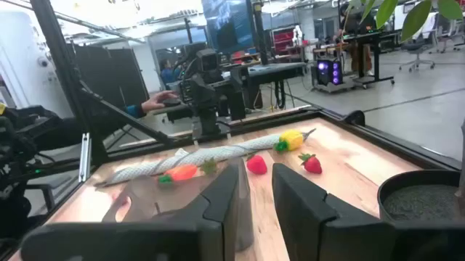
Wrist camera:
Prompt: lateral offset of the red toy strawberry at column 310, row 163 from the gripper fingers? Tell me briefly.
Response: 5.5 inches to the right, roughly.

Prompt: How much does the wrist need to advance for the fingertips to be even with the red toy strawberry at column 310, row 163? Tell me briefly.
Response: Approx. 12.4 inches.

